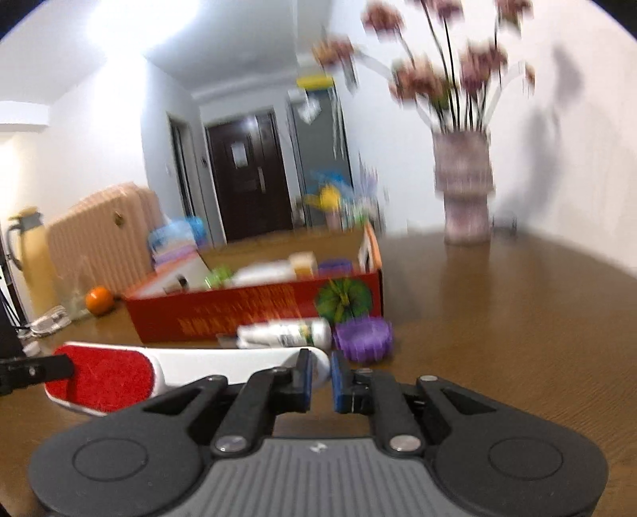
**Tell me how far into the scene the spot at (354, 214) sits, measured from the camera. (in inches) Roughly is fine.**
81

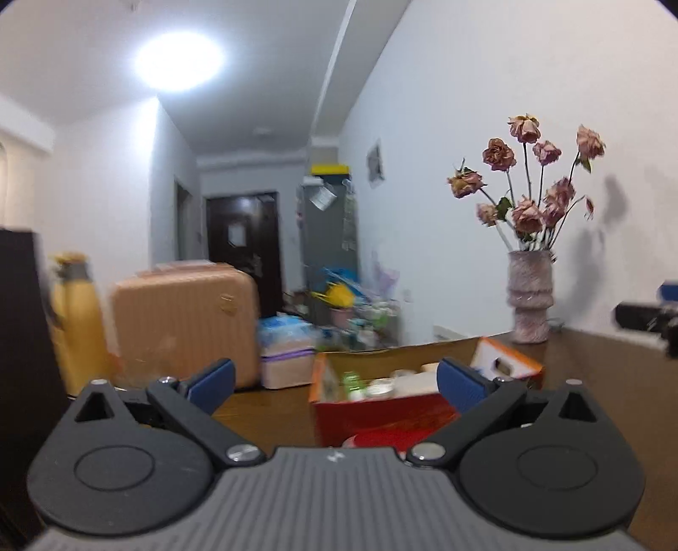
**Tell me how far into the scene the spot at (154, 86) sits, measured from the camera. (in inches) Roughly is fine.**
84

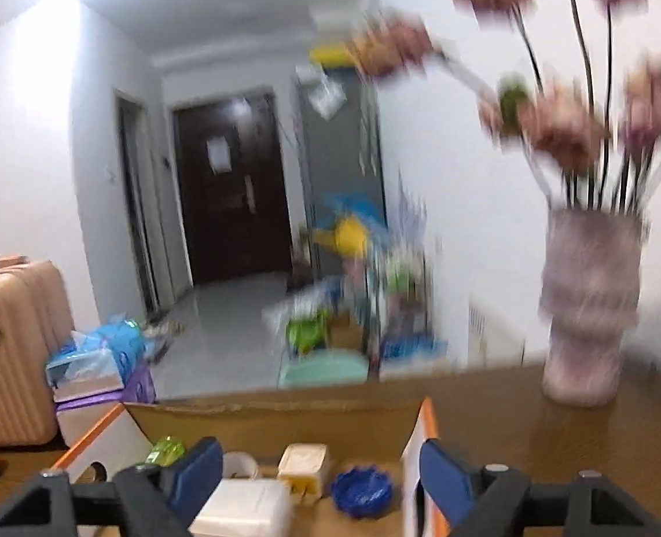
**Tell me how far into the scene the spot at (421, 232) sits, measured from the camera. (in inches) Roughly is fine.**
83

